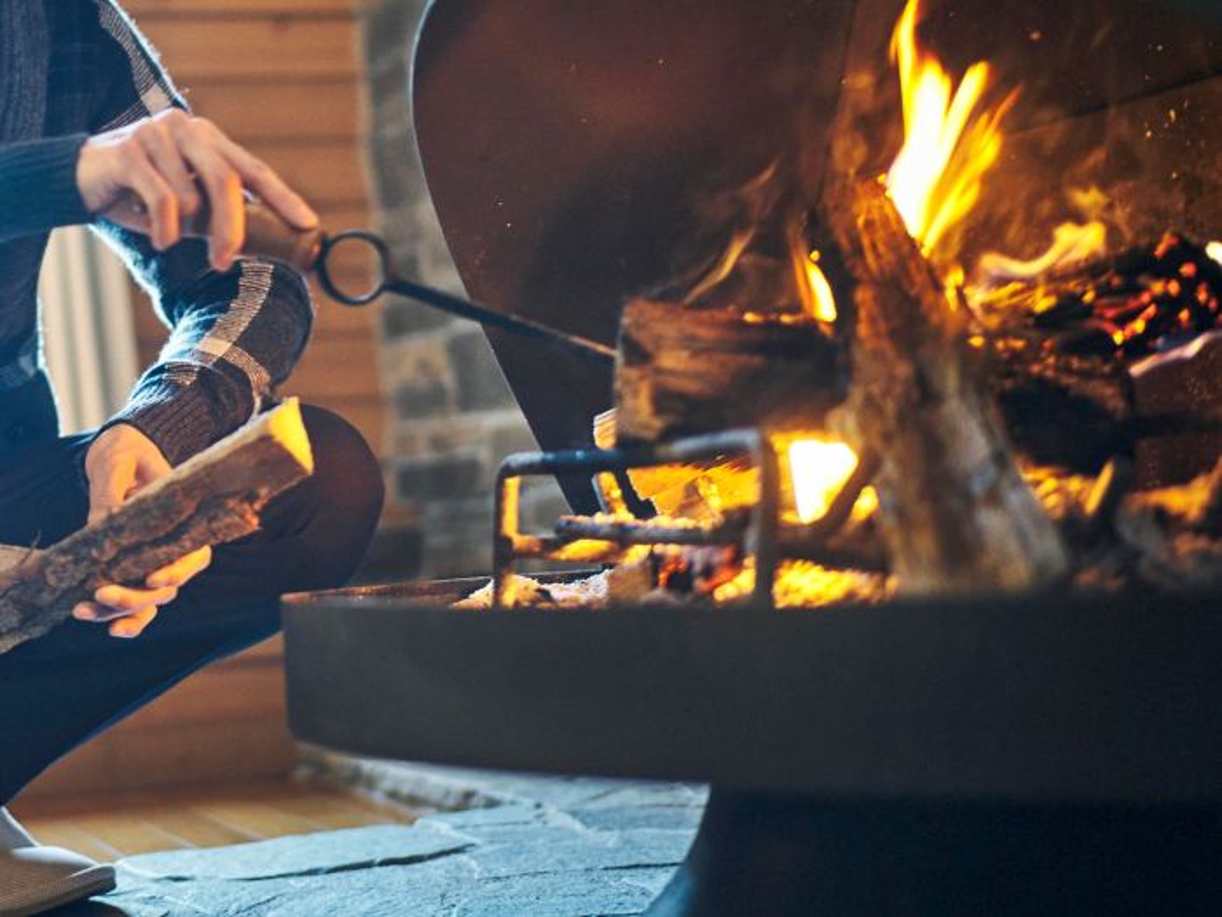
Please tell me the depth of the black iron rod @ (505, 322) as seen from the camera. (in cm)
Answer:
Somewhere near 146.8 centimeters.
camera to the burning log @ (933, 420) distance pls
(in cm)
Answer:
Maybe 136.6 centimeters.
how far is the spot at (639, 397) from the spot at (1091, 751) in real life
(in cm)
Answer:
Around 44.1 centimeters.
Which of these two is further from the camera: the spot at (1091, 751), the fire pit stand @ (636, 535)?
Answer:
The fire pit stand @ (636, 535) is further away.
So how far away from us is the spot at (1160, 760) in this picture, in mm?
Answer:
Maybe 1136 millimeters.
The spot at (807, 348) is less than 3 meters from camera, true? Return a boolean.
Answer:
true
